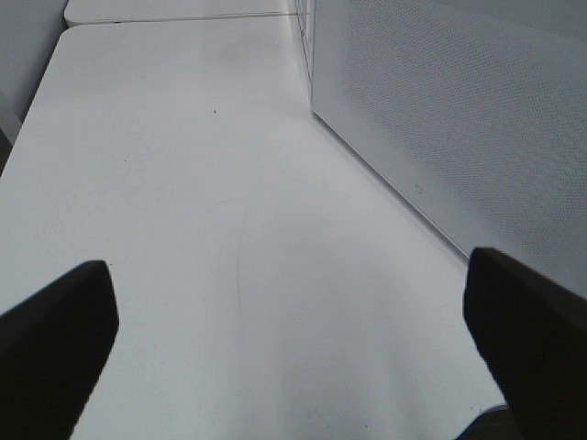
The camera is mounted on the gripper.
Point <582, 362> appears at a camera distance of 77 millimeters.
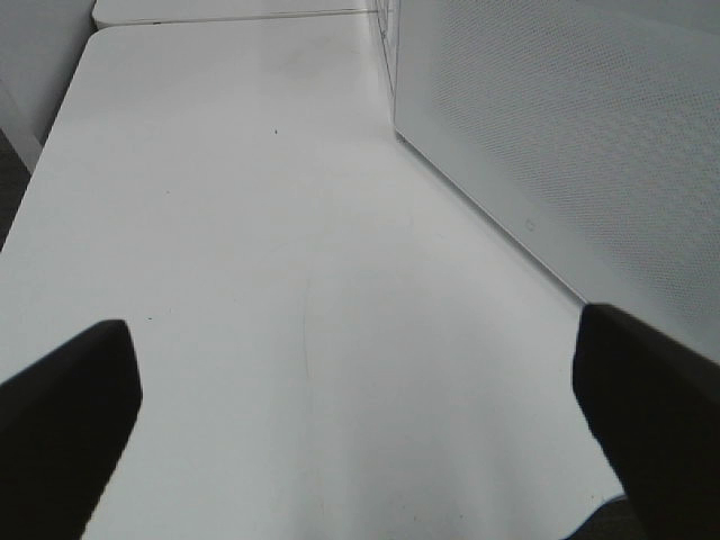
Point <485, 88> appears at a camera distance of 400 millimeters.
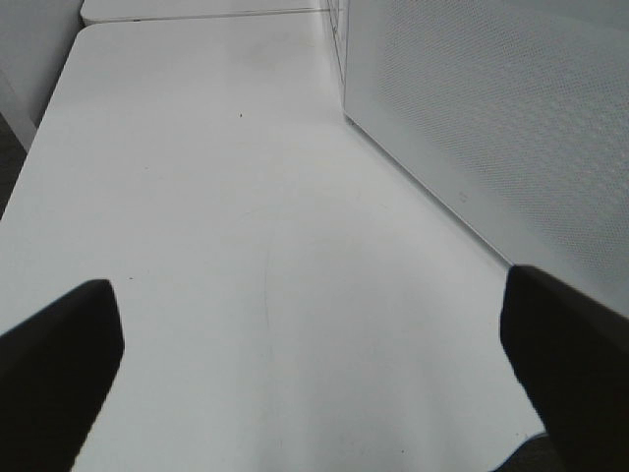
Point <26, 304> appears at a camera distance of 396 millimeters.
